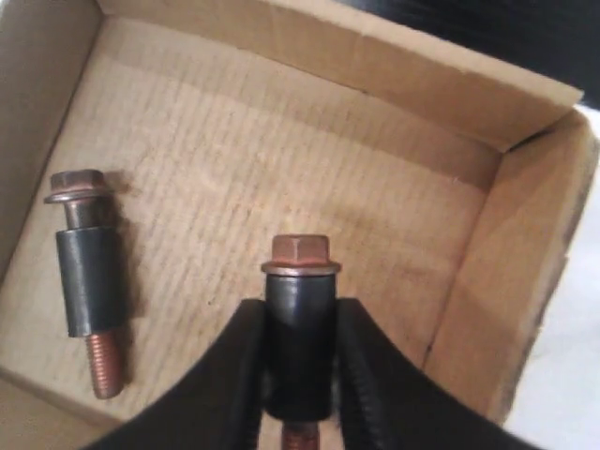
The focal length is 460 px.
How far does the spot at x=324, y=151 lie from the point of view of this shot? Reply in plain English.
I'd estimate 165 mm.

Quick one: depth of the cardboard box at x=525, y=282? Reply in plain English.
Somewhere near 121 mm.

i need the depth for the sleeved bolt at x=300, y=251
Reply in plain English.
The depth is 107 mm.

